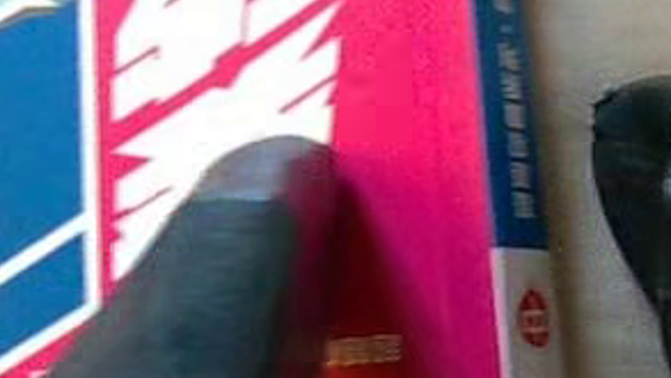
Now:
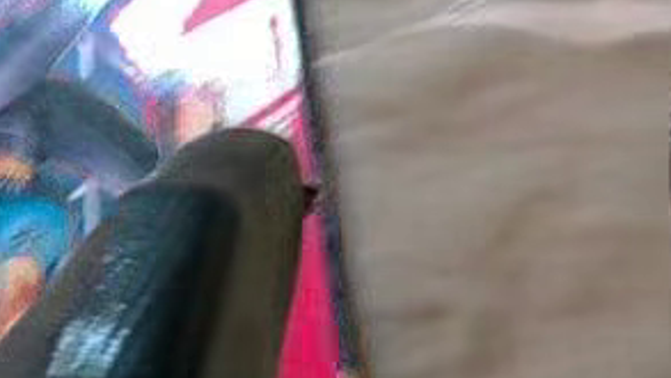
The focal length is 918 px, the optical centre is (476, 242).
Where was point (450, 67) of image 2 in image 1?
out of view
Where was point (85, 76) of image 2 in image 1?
out of view
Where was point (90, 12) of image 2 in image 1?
out of view
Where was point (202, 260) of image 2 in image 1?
on the gripper
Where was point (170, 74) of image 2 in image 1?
out of view
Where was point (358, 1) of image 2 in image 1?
out of view
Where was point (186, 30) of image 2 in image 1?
out of view
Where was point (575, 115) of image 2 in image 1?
out of view
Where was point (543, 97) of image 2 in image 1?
out of view
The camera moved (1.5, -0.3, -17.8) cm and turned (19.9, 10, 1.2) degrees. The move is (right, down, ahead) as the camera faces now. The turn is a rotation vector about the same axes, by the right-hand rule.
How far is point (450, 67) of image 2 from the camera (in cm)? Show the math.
Same point in image 1: out of view, so can't triangulate
Depth by eye ~ 30.2 cm
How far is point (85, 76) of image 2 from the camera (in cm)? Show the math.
Same point in image 1: out of view, so can't triangulate
Depth by eye ~ 30.8 cm
